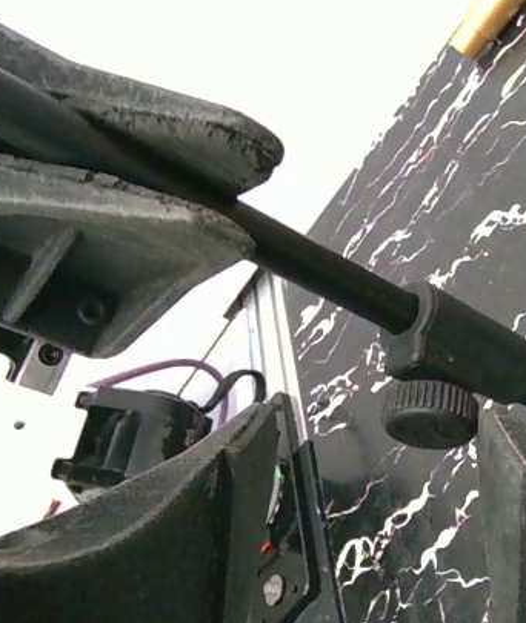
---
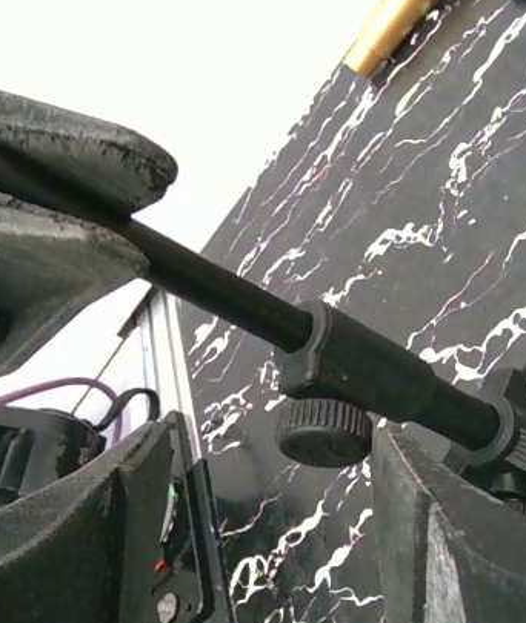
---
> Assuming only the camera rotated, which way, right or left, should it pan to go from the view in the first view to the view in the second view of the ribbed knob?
Right
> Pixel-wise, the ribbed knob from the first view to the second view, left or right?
Left
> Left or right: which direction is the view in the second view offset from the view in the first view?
Right
